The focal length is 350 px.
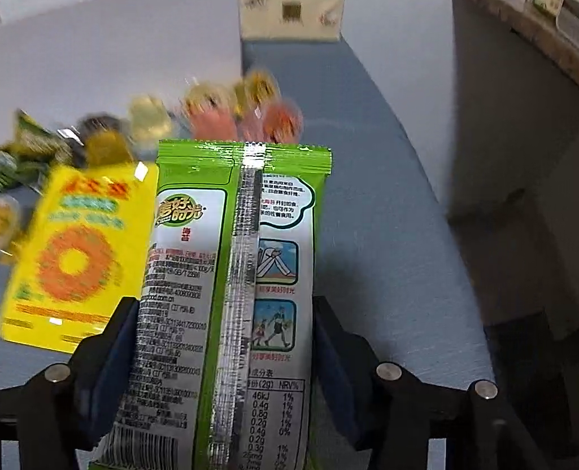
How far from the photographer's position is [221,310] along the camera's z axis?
110mm

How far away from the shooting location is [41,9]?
0.157m

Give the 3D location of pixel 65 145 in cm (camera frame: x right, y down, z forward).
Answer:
(-15.8, -6.4, 20.4)

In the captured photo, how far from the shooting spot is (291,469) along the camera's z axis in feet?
0.295

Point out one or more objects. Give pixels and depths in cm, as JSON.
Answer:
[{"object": "green seaweed packet", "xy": [227, 306], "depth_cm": 11.0}]

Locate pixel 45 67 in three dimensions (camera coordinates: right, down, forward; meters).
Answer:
(-0.181, -0.129, 0.194)

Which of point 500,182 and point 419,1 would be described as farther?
point 500,182

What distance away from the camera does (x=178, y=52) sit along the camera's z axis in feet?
0.759

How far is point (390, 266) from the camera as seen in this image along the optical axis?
0.681 feet

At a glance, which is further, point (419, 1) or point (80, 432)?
point (419, 1)

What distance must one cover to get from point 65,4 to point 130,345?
0.231m

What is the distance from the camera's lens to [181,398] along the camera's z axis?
9.4cm

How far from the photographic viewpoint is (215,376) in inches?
3.89

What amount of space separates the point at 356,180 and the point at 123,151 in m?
0.167

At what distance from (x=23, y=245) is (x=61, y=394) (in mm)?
154

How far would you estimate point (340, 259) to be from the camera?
0.676 ft

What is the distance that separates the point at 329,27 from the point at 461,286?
0.344 m

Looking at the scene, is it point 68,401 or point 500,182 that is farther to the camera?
point 500,182
